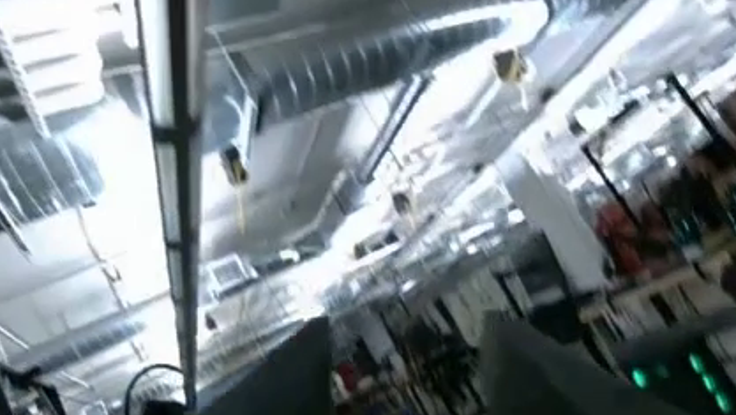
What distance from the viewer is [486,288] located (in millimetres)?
5035

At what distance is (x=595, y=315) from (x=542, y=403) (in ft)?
15.42

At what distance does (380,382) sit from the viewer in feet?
16.38

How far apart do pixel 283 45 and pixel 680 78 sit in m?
2.98

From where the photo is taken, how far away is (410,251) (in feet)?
16.68

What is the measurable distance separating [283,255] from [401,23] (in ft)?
7.91

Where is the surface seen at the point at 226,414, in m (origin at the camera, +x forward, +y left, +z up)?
(0.064, 0.016, -0.024)

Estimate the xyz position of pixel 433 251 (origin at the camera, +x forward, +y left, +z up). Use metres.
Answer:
(5.080, -0.579, -0.399)

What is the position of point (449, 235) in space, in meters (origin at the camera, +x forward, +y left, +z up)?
(5.076, -0.718, -0.257)

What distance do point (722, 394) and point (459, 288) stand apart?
7.105ft

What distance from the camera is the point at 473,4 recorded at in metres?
2.80

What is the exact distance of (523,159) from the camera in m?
4.62

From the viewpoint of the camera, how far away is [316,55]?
2601mm

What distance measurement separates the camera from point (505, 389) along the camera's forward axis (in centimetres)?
8.9

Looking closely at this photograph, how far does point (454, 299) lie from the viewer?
16.557ft

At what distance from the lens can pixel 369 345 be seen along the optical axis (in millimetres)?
5049
